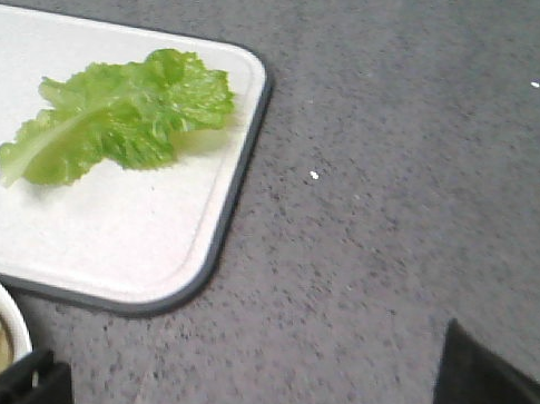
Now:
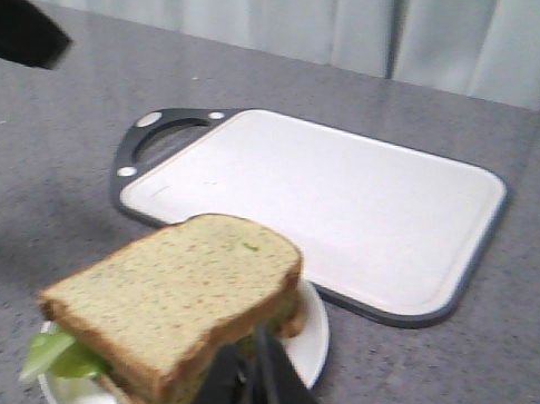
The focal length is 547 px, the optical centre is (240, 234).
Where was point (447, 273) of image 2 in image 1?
[201, 220]
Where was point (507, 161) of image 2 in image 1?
[269, 28]
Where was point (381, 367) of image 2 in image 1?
[124, 391]
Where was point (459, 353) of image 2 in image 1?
[222, 337]
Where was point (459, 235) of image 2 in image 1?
[215, 156]
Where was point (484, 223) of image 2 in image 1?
[244, 130]
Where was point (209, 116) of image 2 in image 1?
out of view
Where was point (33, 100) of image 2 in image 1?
out of view
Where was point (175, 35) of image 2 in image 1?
out of view
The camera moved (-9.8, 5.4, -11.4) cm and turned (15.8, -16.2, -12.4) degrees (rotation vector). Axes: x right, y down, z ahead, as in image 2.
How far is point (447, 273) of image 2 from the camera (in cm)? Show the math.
Same point in image 1: (201, 220)
Lens distortion: small
Corrected for the turn = (201, 220) rotated by (-15.8, 16.2, 12.4) degrees = (346, 384)
Parallax in y = 384 - 273 = 111 px
Pixels from centre = 384 - 234 = 150 px
Depth = (focal length * move down - pixels from centre * move ahead) / parallax = (547 * 5.4 - 150 * (-11.4)) / 111 = (2953.8 - (-1710)) / 111 = 4663.8 / 111 = 42.0 cm
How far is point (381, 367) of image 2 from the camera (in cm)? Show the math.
Same point in image 1: (124, 391)
Lens distortion: small
Corrected for the turn = (124, 391) rotated by (-15.8, 16.2, 12.4) degrees = (225, 549)
Parallax in y = 549 - 367 = 182 px
Pixels from centre = 549 - 234 = 315 px
Depth = (focal length * move down - pixels from centre * move ahead) / parallax = (547 * 5.4 - 315 * (-11.4)) / 182 = (2953.8 - (-3591)) / 182 = 6544.8 / 182 = 36.0 cm
